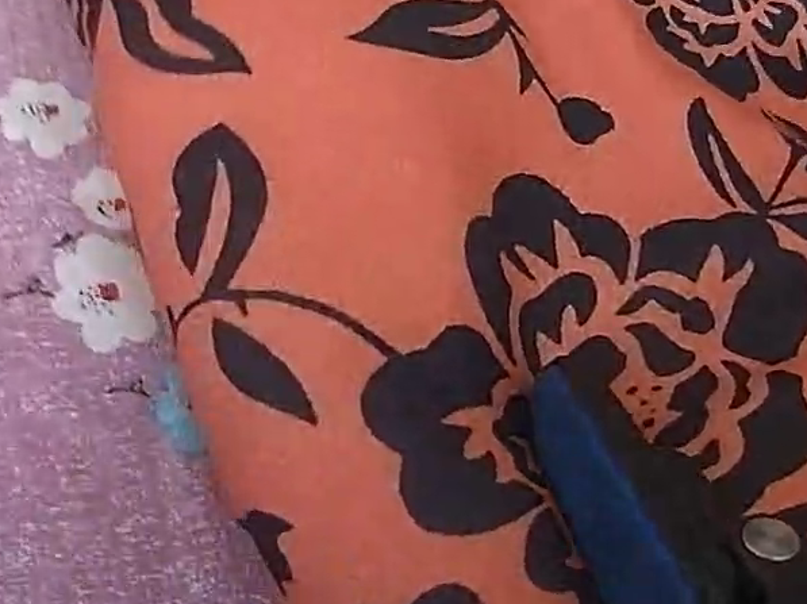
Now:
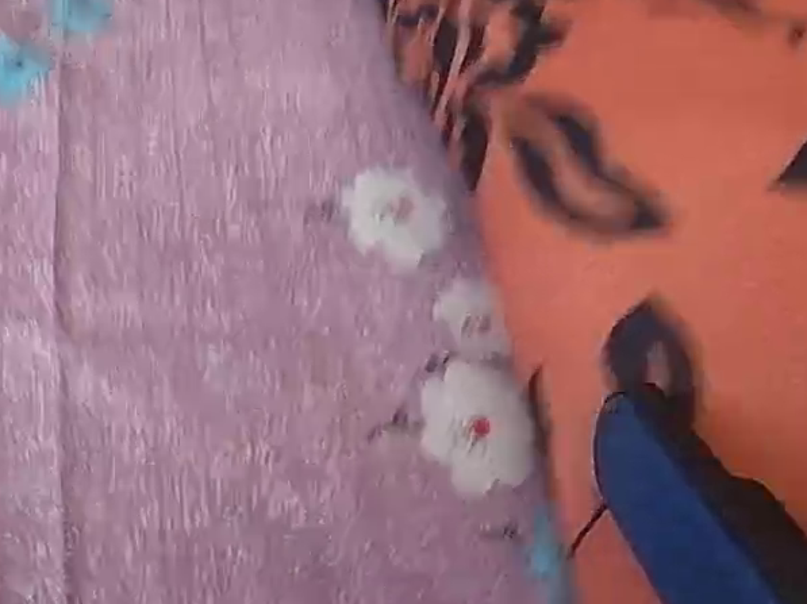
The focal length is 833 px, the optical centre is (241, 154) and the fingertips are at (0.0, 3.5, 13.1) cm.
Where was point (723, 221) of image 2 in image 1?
[299, 68]
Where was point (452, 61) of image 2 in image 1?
out of view
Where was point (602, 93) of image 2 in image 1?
out of view
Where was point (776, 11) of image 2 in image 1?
out of view
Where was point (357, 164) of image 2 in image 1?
[13, 75]
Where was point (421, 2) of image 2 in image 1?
out of view
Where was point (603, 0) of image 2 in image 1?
out of view
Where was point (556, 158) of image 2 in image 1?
[146, 15]
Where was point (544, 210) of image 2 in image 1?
[134, 62]
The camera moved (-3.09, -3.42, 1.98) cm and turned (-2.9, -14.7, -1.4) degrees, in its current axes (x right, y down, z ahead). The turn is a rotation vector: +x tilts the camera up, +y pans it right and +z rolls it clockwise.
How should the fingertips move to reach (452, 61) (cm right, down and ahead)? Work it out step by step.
Same point in image 1: out of view, so can't triangulate
Estimated depth ≈ 16.9 cm
Right of the camera = (x - centre x) * depth / focal length = (452 - 241) * 16.9 / 833 = 4.3 cm
Down from the camera = (y - centre y) * depth / focal length = (61 - 154) * 16.9 / 833 = -1.9 cm
Offset = (right, down, depth) - fingertips = (4.3, -1.9, 16.9) - (0.0, 3.5, 13.1) = (4.3, -5.4, 3.8) cm
Between the fingers? no
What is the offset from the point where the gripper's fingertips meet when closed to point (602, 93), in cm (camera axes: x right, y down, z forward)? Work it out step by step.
Same point in image 1: out of view, so can't triangulate
Estimated depth ≈ 14.0 cm
Right of the camera ≈ 6.5 cm
Down from the camera ≈ -1.1 cm
Offset = (right, down, depth) - fingertips = (6.5, -1.1, 14.0) - (0.0, 3.5, 13.1) = (6.5, -4.6, 0.9) cm
Between the fingers? no
